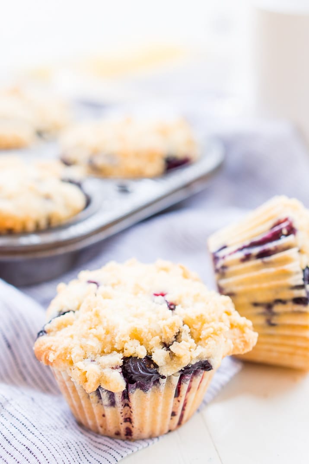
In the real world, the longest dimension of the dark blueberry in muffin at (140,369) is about 1.6 cm.
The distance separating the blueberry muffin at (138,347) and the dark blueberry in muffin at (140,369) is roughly 0.8 cm.
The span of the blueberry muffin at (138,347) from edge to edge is 7.8 cm.
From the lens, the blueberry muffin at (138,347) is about 30.5 cm away.
